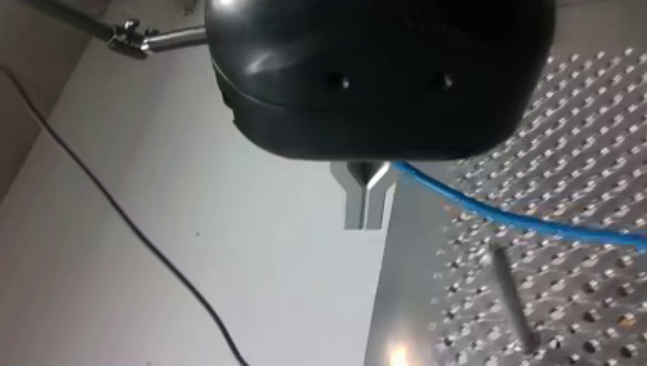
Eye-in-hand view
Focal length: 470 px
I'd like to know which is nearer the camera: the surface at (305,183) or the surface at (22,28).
The surface at (305,183).
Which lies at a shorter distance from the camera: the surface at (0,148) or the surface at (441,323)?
The surface at (441,323).
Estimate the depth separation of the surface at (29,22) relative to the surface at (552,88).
About 1.83 meters.
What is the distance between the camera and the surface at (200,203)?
About 1.45 meters.
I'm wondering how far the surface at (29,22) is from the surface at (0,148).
About 0.61 meters.
